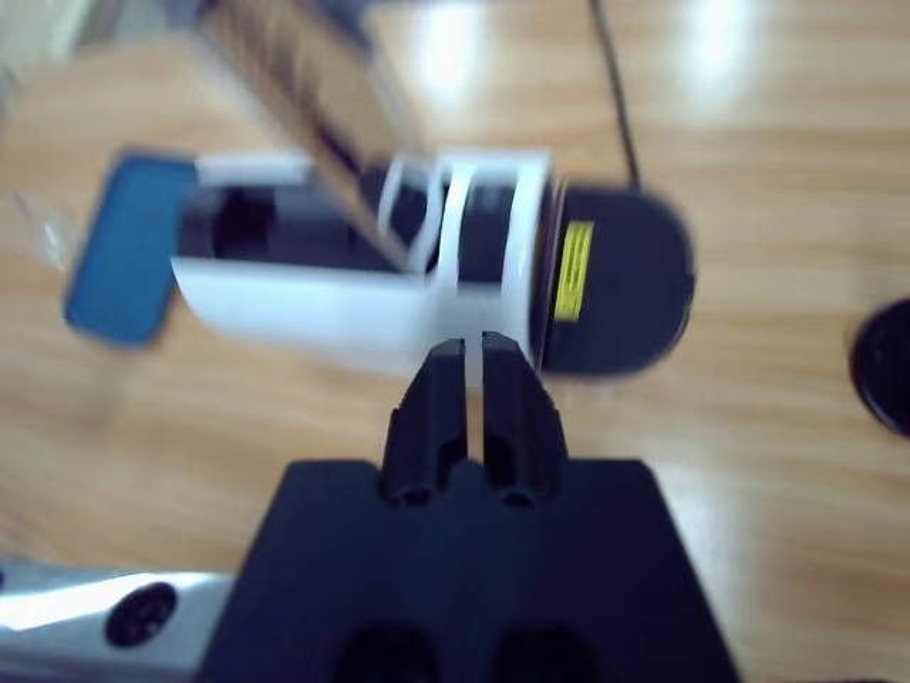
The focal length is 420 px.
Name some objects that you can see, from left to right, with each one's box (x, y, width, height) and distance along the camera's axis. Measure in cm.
- white and black device: [172, 149, 522, 228]; 21.8 cm
- black round object: [540, 185, 155, 192]; 21.4 cm
- black round object: [850, 300, 60, 135]; 31.6 cm

